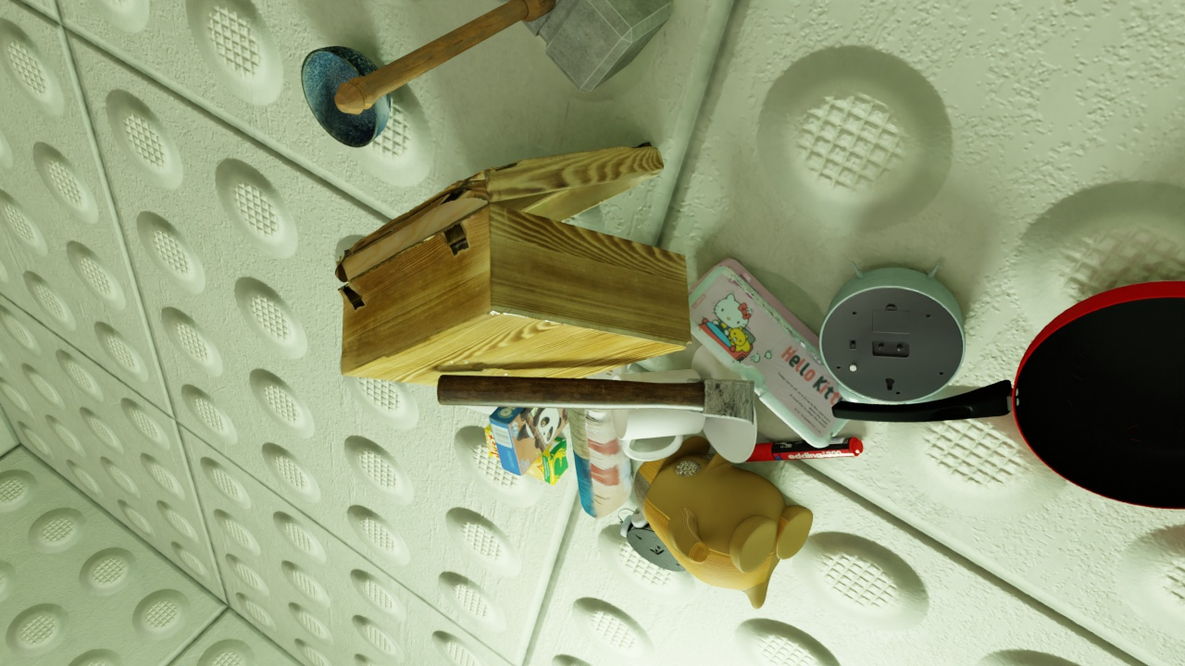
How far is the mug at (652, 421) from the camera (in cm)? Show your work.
Edges: (612, 416), (704, 416)
Physical size ≈ 10.5 cm
Apparent size = 704 − 612 = 92 px
Focal length ≈ 850 px
Distance from the camera = focal length × physical size ÷ apparent size = 850 × 10.5 ÷ 92 = 97.0 cm
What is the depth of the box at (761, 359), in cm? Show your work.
Edges: (698, 281), (846, 423)
Physical size ≈ 20.5 cm
Apparent size = √((846 − 698)² + (423 − 281)²) = 205 px
Distance from the camera = focal length × physical size ÷ apparent size = 850 × 20.5 ÷ 205 = 85.0 cm
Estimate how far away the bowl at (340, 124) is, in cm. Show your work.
Edges: (347, 47), (347, 146)
Physical size ≈ 11.3 cm
Apparent size = 146 − 47 = 99 px
Distance from the camera = focal length × physical size ÷ apparent size = 850 × 11.3 ÷ 99 = 97.0 cm
